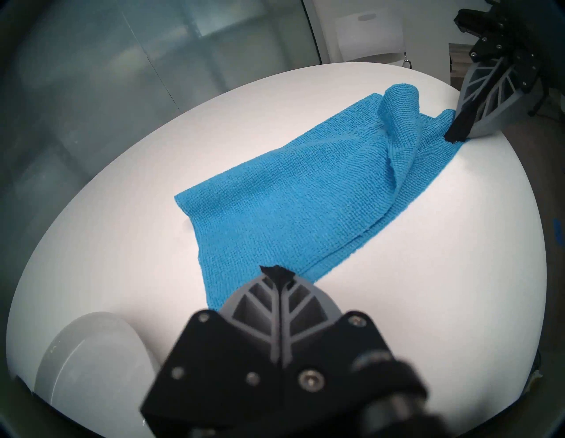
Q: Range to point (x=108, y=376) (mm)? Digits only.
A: 108
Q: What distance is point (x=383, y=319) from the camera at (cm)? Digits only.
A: 8.9
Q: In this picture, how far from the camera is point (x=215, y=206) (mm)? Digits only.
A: 180
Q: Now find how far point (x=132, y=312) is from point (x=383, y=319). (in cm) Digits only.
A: 16.7
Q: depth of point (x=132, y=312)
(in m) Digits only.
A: 0.144
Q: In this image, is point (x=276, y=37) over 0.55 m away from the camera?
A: Yes
